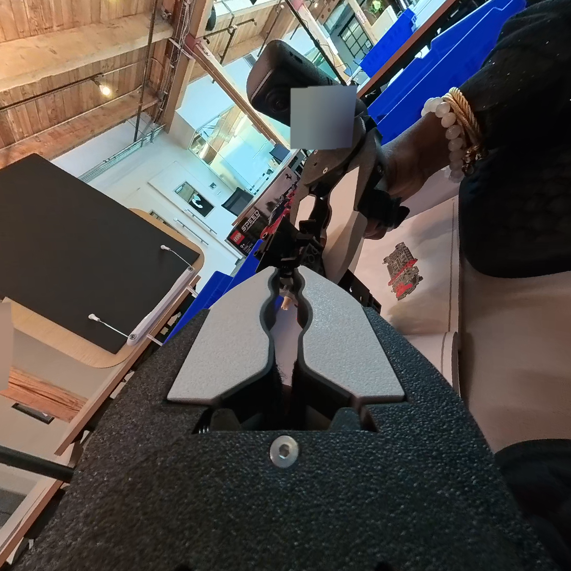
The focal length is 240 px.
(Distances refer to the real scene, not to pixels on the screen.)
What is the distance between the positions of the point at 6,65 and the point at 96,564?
4175mm

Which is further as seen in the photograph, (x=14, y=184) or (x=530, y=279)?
(x=14, y=184)

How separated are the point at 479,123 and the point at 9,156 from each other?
16.565 feet

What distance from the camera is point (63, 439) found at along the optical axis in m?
1.276

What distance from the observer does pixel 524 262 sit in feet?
0.532

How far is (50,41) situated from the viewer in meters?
2.617

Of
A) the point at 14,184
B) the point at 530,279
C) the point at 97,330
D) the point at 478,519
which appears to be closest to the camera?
the point at 478,519

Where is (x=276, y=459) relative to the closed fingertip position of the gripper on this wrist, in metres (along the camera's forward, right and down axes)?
(-0.095, -0.002, 0.045)

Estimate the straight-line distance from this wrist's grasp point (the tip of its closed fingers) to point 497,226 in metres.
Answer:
0.178

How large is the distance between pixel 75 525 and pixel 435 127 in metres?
0.299

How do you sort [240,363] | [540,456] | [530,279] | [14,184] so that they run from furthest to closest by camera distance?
[14,184] → [530,279] → [540,456] → [240,363]

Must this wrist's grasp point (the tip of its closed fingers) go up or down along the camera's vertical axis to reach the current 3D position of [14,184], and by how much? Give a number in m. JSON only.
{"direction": "up", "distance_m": 0.209}

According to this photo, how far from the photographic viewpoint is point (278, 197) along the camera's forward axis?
0.671 metres

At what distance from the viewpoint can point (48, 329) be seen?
445mm

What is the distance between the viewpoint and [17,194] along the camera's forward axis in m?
0.513

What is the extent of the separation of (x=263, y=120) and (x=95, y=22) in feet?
7.788

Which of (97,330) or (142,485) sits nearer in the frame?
(142,485)

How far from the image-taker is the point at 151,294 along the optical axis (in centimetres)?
53.2

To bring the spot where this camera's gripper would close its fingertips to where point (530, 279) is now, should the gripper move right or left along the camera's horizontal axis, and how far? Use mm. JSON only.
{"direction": "right", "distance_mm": 168}

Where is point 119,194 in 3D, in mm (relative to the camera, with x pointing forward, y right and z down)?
(4349, -3015, -1644)

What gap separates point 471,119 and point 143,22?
5212 millimetres

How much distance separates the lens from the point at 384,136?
36.4cm

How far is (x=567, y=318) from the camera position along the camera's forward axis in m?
0.137

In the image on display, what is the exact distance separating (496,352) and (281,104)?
234 millimetres

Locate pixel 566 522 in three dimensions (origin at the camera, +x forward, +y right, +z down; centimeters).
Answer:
(8.6, 10.1, 8.6)

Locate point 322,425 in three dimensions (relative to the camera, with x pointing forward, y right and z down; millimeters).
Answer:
(192, 30, 112)

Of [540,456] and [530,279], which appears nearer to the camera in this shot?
[540,456]
